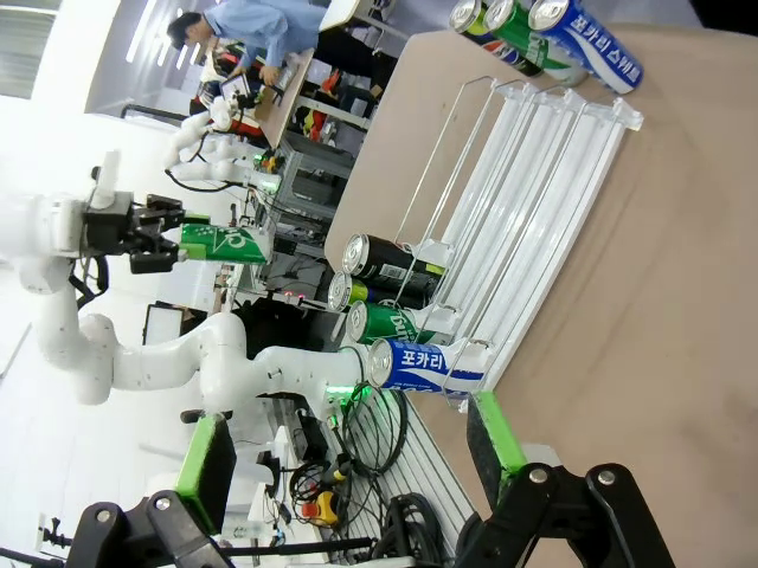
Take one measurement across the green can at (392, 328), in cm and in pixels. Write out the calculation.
Actual size ≈ 13.8 cm
Opposite edges: (347, 320), (450, 338)
Apparent size = √((450 − 347)² + (338 − 320)²) = 105 px
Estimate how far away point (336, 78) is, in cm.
369.6
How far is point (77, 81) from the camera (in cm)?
284.6
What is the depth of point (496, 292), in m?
0.504
